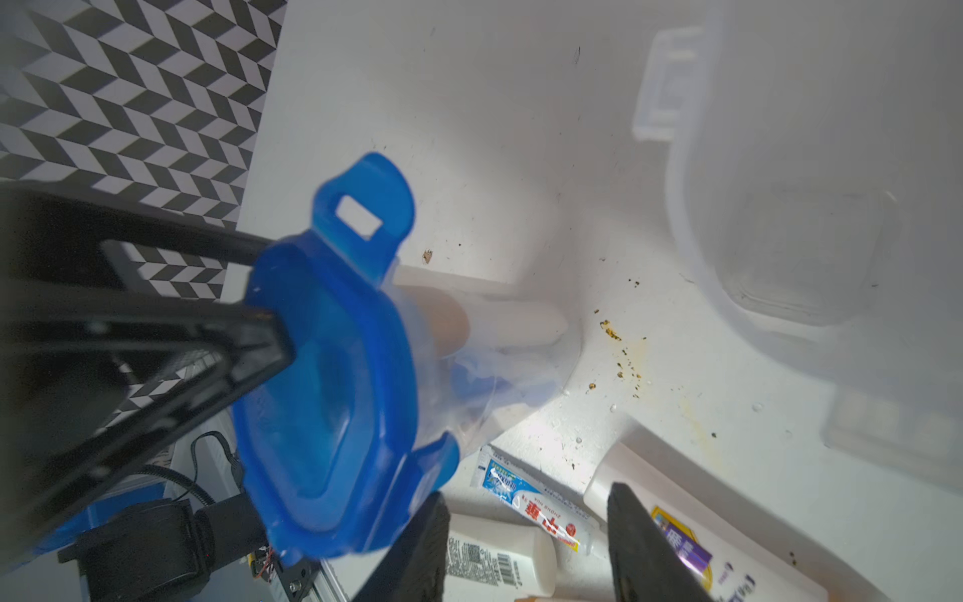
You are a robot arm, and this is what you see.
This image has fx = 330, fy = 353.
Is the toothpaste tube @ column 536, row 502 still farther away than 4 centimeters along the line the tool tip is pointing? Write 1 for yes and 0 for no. 1
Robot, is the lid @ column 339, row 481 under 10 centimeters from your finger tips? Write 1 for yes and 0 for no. 1
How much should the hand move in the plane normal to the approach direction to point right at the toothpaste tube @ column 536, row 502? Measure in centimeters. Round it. Go 2 centimeters to the right and 10 centimeters down.
